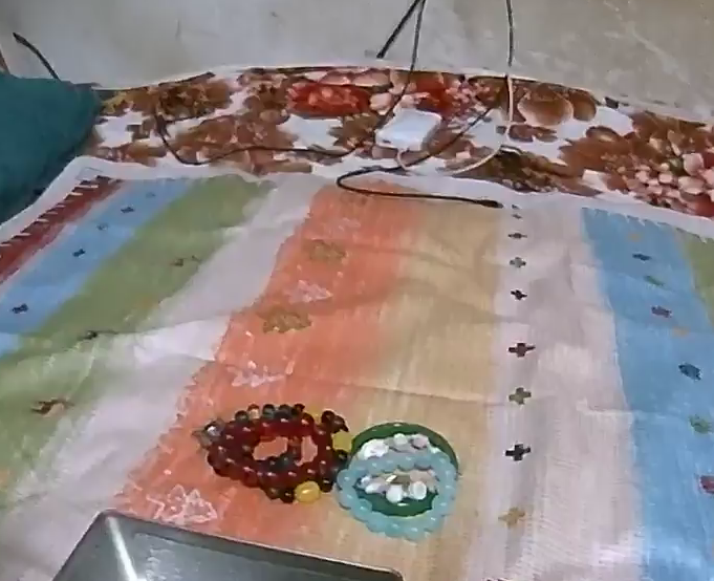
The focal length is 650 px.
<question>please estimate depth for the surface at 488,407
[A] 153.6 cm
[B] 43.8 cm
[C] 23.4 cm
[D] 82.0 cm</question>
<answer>[B]</answer>
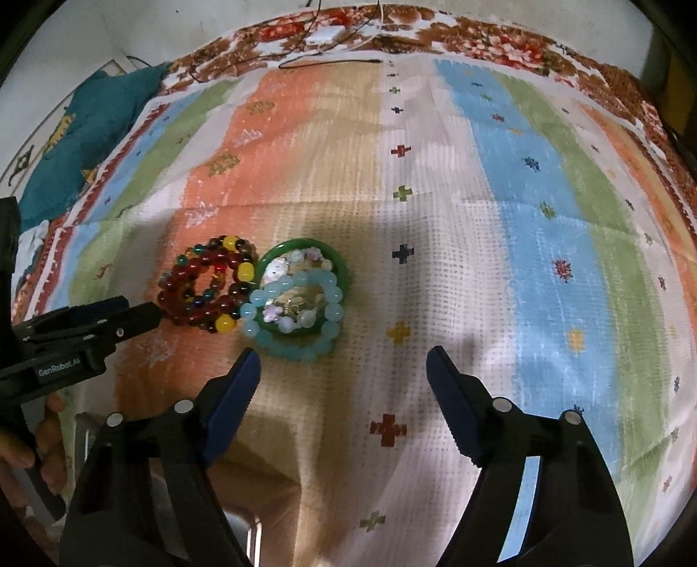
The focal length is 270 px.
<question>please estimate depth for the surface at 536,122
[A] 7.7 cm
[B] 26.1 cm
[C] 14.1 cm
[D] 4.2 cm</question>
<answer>[B]</answer>
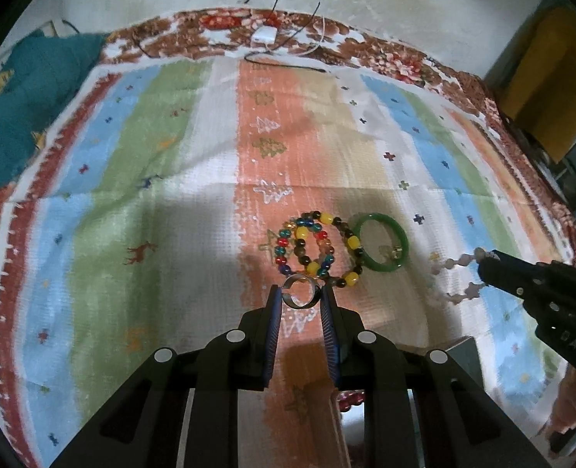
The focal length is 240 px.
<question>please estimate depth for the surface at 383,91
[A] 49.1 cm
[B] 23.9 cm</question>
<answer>[A]</answer>
